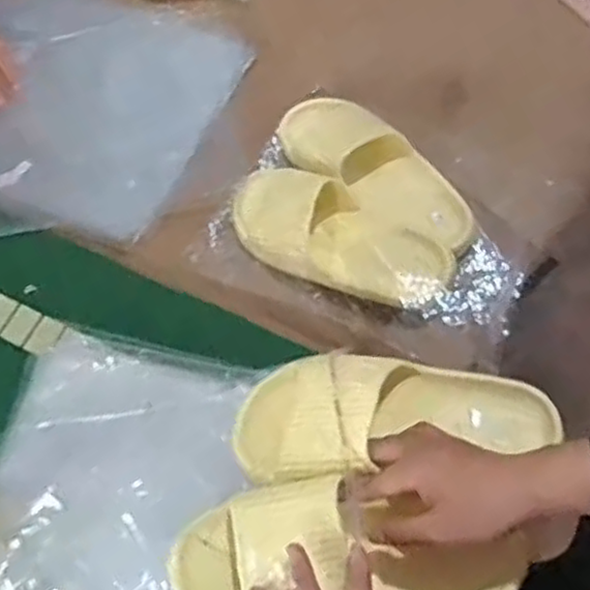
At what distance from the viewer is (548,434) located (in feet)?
1.821

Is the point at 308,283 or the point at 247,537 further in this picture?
the point at 308,283

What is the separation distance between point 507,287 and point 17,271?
0.527 meters

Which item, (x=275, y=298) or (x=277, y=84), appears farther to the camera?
(x=277, y=84)

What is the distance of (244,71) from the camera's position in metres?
0.878

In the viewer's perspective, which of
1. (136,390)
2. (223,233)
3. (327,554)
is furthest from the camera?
(223,233)

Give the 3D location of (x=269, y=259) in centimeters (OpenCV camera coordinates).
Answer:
(-2.5, -4.0, 76.3)

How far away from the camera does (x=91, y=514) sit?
2.169ft

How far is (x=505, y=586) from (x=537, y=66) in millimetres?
601

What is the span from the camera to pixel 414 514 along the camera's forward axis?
504 millimetres

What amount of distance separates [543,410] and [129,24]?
706 mm

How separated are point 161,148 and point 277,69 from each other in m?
0.174

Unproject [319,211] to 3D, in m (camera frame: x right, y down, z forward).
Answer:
(0.026, -0.087, 0.732)

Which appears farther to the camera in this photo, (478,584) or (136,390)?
(136,390)

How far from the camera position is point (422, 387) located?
1.941ft

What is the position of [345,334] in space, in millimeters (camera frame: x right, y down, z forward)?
(53, 37, 735)

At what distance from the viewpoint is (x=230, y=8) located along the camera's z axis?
89.7cm

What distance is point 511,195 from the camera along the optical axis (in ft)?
2.462

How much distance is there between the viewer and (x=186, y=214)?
0.826 metres

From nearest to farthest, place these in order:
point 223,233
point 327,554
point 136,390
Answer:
point 327,554 < point 136,390 < point 223,233

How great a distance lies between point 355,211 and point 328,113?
0.133 m

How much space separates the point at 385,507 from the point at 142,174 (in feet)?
1.668

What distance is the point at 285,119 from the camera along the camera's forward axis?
818mm
